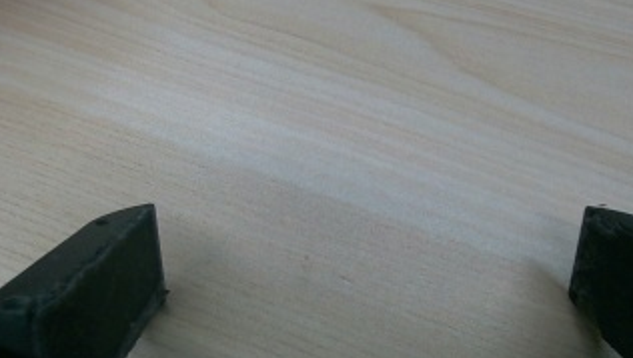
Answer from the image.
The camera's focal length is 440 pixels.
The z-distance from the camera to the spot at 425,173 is 0.11 metres.
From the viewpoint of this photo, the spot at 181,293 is 0.10 metres away.
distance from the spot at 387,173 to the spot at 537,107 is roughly 0.05 metres
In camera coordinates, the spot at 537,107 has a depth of 0.12 metres.
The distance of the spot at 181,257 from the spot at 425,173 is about 0.06 metres.
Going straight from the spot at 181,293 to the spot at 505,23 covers 0.12 metres.
